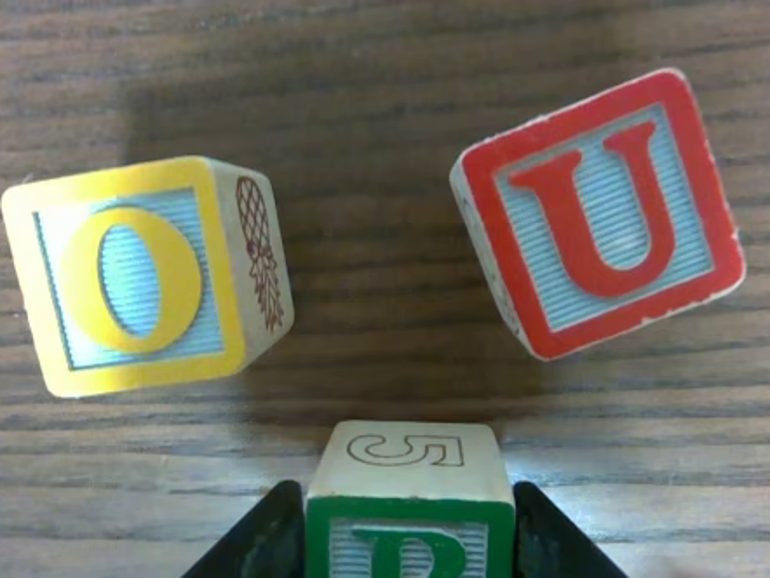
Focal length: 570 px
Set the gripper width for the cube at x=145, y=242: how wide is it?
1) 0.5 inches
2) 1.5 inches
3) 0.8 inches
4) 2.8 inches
2
